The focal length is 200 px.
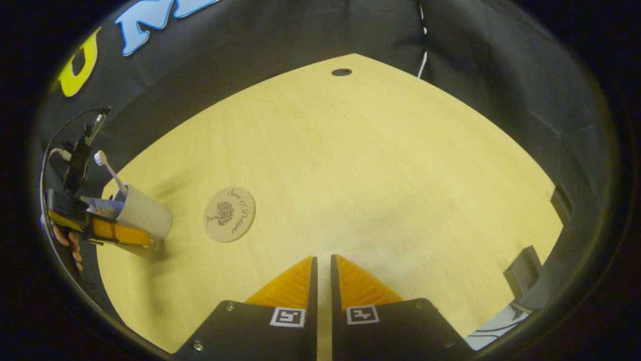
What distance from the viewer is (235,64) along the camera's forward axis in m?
0.403

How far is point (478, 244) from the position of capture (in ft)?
0.510

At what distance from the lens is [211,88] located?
0.430 meters

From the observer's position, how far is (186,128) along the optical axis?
438 mm

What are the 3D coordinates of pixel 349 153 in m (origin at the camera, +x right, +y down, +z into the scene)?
(0.042, -0.044, 0.269)

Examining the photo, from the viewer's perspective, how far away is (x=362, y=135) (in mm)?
284

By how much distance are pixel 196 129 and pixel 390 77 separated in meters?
0.512

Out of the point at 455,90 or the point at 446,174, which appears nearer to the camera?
the point at 446,174

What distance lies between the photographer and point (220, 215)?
0.251 meters

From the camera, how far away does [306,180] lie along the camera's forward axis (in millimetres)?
260

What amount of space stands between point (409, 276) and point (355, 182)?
145mm

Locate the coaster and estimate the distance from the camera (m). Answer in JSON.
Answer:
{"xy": [229, 214], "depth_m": 0.249}

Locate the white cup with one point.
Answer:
(143,212)

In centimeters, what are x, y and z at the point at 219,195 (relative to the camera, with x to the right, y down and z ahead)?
(-15.9, 2.7, 27.3)

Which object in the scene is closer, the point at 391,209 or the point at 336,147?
the point at 391,209

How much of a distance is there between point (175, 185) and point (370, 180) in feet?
1.213

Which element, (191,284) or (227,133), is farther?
(227,133)

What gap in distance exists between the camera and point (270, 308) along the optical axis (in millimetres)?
69

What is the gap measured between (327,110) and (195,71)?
40.0cm
